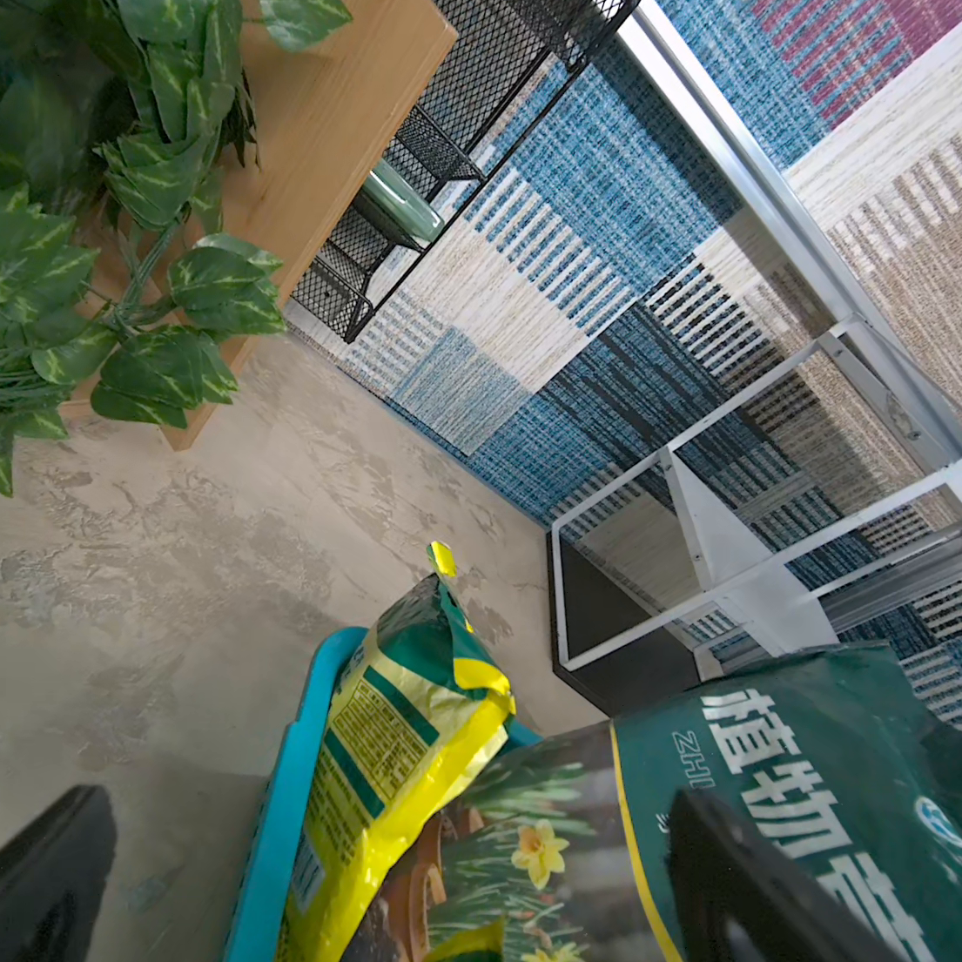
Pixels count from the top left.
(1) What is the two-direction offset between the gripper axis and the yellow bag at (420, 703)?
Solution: 0.009 m to the right / 0.090 m down
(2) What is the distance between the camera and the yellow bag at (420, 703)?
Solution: About 0.232 m
